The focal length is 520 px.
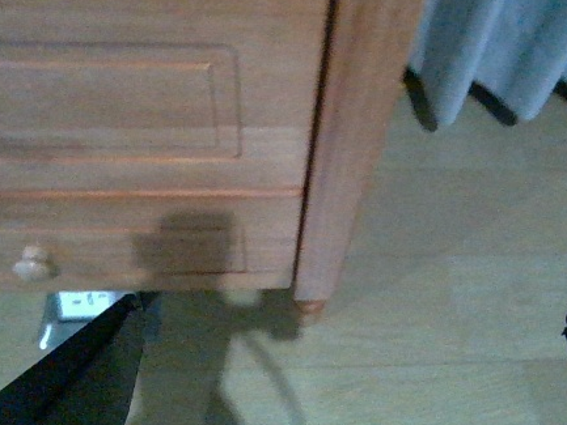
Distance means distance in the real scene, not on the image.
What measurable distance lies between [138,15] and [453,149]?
57.1cm

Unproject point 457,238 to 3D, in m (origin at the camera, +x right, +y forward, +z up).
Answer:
(0.214, 0.630, -0.032)

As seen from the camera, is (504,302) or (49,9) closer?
(49,9)

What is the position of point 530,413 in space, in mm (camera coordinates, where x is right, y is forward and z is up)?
(255, 527, -208)

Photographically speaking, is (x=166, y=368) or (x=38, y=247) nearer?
(x=38, y=247)

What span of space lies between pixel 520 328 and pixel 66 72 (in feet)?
1.749

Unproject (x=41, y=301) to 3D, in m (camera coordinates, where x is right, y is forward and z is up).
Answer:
(-0.255, 0.562, -0.094)

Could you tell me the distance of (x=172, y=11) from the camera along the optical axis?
20.9 cm

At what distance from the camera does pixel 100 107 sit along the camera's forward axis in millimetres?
252

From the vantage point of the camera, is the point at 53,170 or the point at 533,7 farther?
the point at 533,7

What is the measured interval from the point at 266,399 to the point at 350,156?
0.329 m

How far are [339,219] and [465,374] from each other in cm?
30.1

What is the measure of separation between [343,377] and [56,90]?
1.350 feet

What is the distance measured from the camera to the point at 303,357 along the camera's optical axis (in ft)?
1.811

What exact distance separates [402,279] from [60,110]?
441 millimetres

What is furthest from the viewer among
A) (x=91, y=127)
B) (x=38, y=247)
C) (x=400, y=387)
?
(x=400, y=387)

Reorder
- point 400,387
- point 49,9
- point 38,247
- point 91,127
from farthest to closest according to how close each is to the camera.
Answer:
point 400,387 > point 38,247 > point 91,127 > point 49,9

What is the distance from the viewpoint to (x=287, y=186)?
0.317 m

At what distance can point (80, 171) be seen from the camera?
0.966 feet

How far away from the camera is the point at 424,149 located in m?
0.699

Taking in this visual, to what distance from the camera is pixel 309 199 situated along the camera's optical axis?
0.326 meters

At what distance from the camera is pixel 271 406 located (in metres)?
0.529

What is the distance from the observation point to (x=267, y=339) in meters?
0.562
